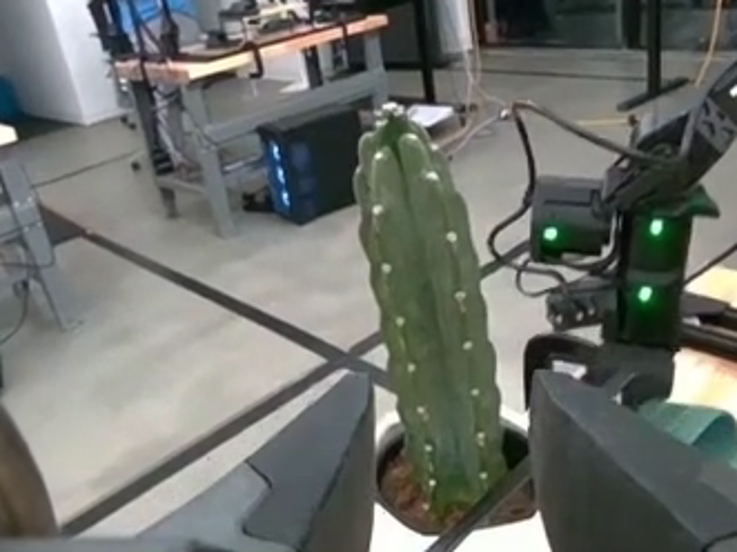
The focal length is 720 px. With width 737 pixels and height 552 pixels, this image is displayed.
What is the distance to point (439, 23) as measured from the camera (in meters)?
5.08

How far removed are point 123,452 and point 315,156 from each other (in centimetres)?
204.5

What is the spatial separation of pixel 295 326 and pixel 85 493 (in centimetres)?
101.6

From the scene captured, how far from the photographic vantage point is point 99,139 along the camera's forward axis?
231.91 inches

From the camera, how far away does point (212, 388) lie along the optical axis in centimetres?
253.4

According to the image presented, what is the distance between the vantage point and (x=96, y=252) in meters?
3.94

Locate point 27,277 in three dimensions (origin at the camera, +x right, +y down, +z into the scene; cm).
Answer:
(-153.3, 0.5, 328.2)

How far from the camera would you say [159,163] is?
4188 mm

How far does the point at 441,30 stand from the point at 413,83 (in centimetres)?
43.2

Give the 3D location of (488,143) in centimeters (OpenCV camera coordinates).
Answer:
(77.3, -84.9, 460.9)

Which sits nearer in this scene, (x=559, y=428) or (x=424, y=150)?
(x=559, y=428)

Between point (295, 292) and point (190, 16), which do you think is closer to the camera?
point (295, 292)

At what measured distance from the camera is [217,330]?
114.80 inches

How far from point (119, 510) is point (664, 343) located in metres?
1.79

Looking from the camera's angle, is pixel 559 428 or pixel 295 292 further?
pixel 295 292

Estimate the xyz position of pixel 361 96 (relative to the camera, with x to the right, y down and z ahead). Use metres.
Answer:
(-0.036, -1.039, 4.193)

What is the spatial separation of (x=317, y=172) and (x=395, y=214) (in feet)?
11.69

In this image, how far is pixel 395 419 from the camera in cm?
52.5

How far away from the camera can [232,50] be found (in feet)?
11.57

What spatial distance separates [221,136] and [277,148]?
28.6 centimetres

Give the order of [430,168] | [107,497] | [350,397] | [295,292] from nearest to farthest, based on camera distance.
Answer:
[350,397], [430,168], [107,497], [295,292]

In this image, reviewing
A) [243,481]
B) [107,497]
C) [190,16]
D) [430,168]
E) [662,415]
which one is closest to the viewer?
[243,481]

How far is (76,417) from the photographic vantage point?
2493 millimetres
